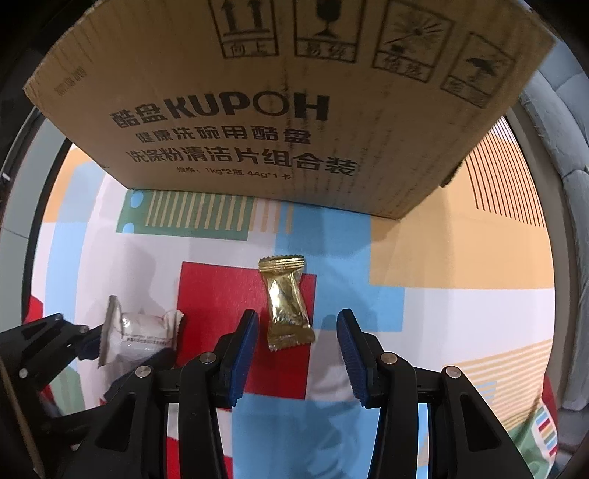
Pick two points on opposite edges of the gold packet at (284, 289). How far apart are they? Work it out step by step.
True size ≈ 5.6 cm
Opposite edges: (280, 256), (292, 346)
Apparent size = √((292 − 280)² + (346 − 256)²) = 91 px
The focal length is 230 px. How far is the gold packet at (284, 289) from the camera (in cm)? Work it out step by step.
Depth = focal length × true size / apparent size = 230 × 5.6 / 91 = 14.2 cm
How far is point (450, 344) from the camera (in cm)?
13.0
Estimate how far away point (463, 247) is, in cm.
14.5
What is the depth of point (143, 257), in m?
0.15
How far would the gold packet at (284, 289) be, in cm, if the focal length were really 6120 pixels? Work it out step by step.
Depth = focal length × true size / apparent size = 6120 × 5.6 / 91 = 376.6 cm
